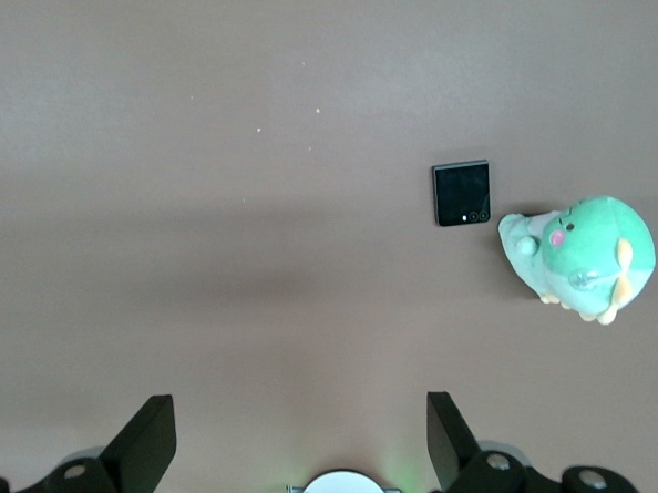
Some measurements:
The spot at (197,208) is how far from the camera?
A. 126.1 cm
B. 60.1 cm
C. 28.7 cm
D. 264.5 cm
B
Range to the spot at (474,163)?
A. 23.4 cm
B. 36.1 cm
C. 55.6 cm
C
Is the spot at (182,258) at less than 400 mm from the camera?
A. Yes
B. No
B
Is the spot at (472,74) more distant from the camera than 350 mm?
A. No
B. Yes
B
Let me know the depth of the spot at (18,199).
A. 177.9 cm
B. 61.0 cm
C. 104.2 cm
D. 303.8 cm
B
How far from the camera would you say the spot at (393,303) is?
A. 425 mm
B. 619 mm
B
